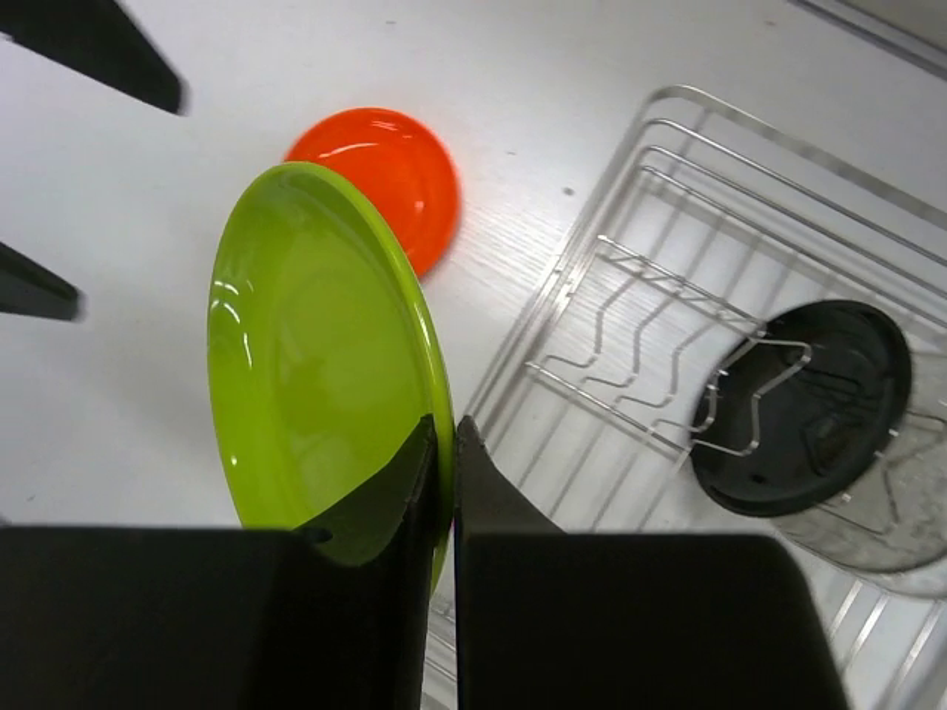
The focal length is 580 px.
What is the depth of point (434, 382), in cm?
13.4
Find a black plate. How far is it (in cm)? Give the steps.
Pixel: (830, 414)
Edge pixels: (712, 497), (889, 319)
Size in pixels = √((889 - 712)² + (497 - 319)²) = 251 px
True size ≈ 14.4 cm
Distance = focal length × true size / size in pixels = 580 × 14.4 / 251 = 33.3 cm
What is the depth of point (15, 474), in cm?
49.2
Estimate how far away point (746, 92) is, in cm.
44.8
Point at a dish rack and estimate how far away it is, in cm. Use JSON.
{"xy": [718, 222], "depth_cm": 44.4}
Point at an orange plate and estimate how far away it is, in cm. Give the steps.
Pixel: (389, 156)
Edge pixels: (327, 118), (454, 229)
Size in pixels = √((454 - 327)² + (229 - 118)²) = 169 px
True size ≈ 13.9 cm
Distance = focal length × true size / size in pixels = 580 × 13.9 / 169 = 47.7 cm
